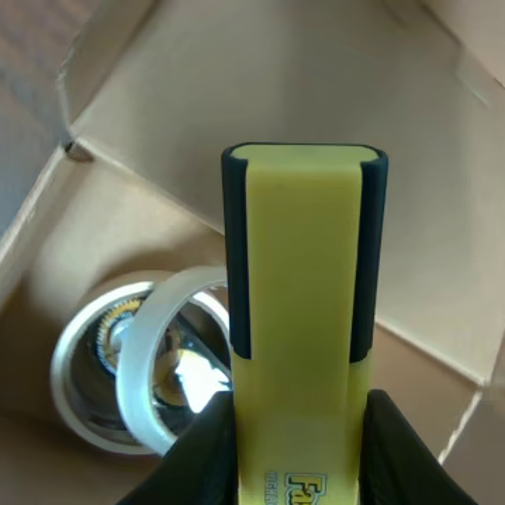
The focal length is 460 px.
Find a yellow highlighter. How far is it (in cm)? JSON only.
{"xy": [301, 189], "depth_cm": 6.8}
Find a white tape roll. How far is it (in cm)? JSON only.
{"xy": [180, 290], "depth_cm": 19.6}
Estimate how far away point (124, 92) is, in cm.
21.5
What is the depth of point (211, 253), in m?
0.245
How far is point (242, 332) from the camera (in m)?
0.078
